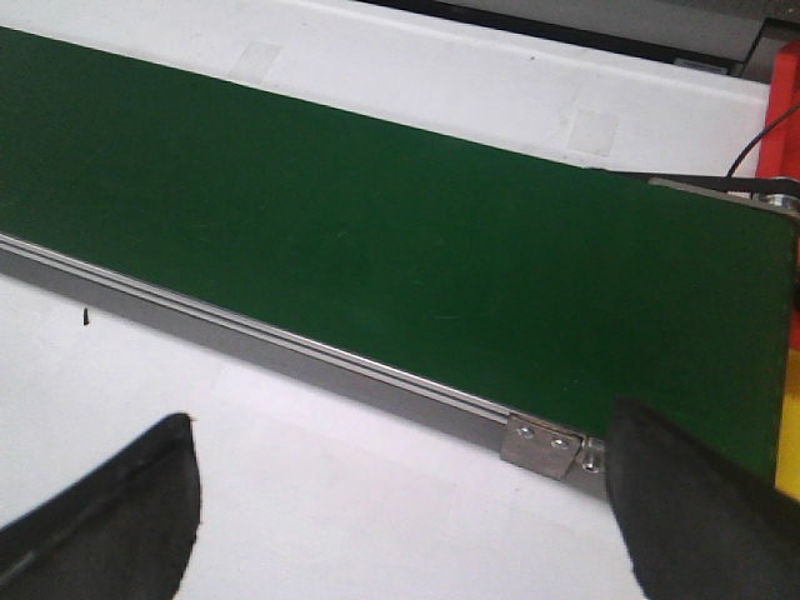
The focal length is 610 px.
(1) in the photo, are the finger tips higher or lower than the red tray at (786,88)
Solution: Lower
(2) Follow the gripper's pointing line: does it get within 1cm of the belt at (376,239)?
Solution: No
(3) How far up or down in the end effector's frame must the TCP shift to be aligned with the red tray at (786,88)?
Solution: Up by 4.9cm
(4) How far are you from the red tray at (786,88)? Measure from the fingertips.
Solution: About 42.8cm
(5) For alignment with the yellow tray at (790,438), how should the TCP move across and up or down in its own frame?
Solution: Right by 20.6cm, down by 12.2cm
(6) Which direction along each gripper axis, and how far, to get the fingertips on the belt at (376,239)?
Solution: Left by 1.5cm, down by 2.1cm, forward by 21.9cm
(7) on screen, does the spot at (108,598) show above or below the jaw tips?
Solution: Below
